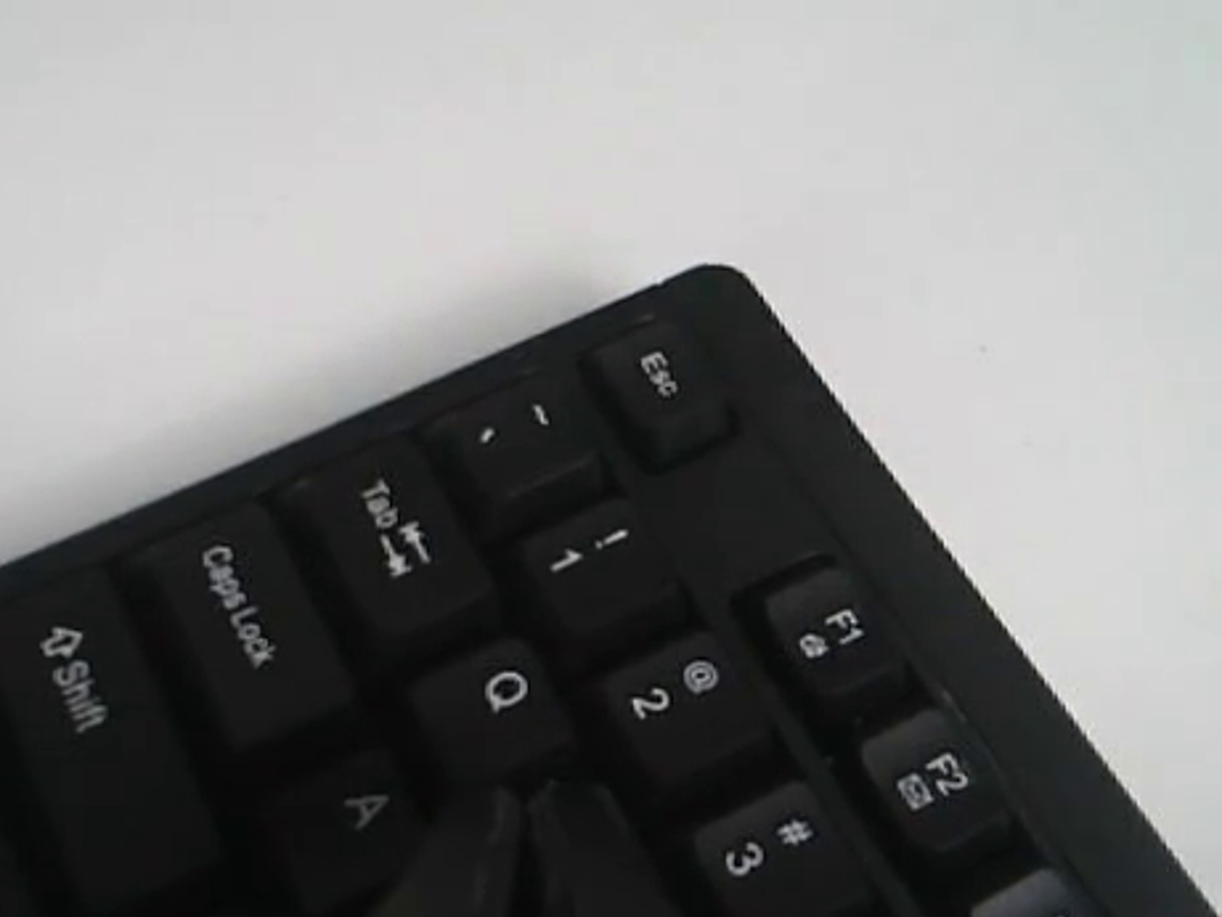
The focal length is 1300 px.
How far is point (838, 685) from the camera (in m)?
0.142
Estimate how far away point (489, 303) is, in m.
0.188
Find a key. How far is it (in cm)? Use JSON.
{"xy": [120, 801], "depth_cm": 13.6}
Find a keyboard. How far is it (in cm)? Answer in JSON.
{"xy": [38, 833], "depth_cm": 13.6}
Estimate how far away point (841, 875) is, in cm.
13.4
